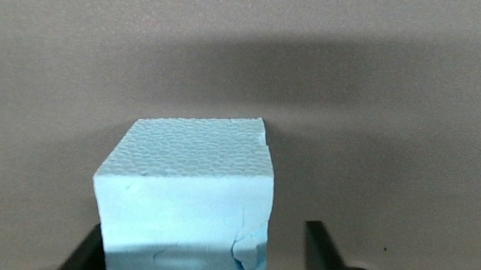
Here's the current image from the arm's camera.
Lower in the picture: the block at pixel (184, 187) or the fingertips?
In the picture, the fingertips appear lower than the block at pixel (184, 187).
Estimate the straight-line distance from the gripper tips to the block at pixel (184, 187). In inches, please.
It measures 2.5 inches.
